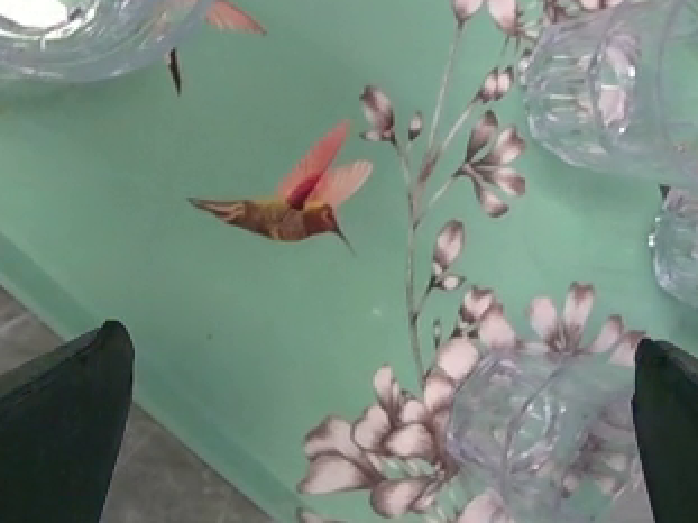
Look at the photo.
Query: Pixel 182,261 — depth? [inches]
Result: 12.8 inches
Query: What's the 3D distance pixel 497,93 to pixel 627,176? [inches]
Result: 3.2 inches
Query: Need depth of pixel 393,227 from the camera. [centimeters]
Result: 36.0 centimeters
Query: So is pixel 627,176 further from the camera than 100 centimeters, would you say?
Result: No
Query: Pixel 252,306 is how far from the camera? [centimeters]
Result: 34.0 centimeters
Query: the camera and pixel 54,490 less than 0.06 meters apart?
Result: No
